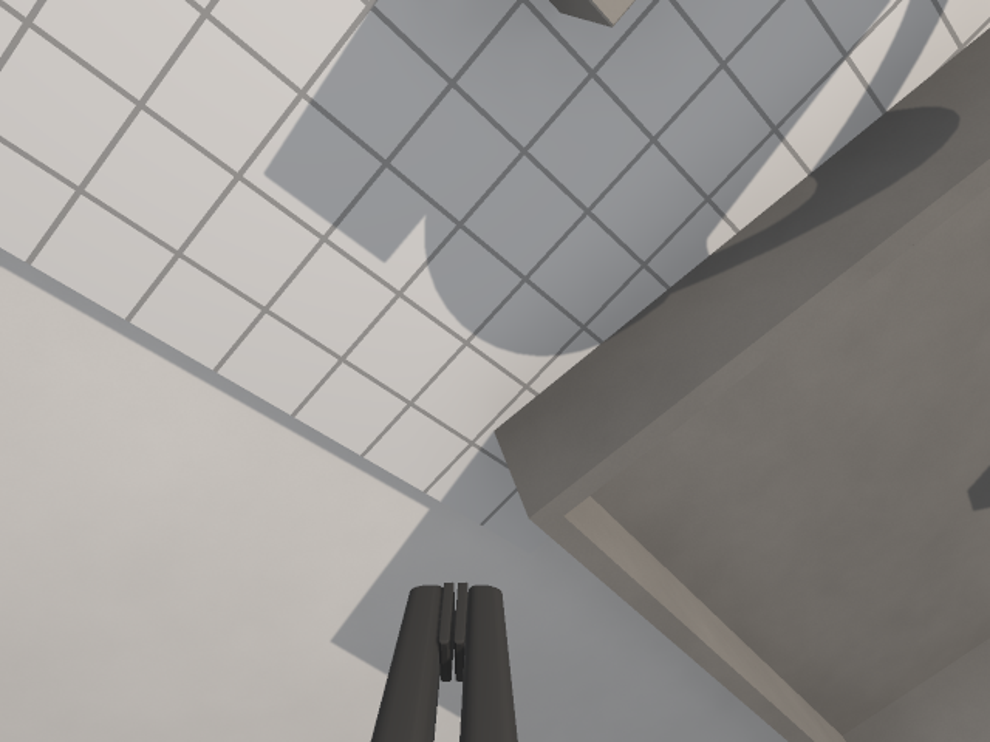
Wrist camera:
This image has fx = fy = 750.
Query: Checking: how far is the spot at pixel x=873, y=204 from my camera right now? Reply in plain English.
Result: The camera is 210mm from the spot at pixel x=873, y=204.
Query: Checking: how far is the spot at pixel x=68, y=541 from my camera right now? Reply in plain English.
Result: The camera is 245mm from the spot at pixel x=68, y=541.
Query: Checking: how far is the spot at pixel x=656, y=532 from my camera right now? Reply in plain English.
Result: The camera is 295mm from the spot at pixel x=656, y=532.
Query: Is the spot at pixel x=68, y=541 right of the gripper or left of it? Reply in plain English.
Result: Looks like left.
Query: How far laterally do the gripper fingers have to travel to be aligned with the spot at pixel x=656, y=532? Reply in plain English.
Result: It comes to 70mm to the right.
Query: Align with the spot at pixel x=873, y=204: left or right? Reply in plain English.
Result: Right, no doubt.
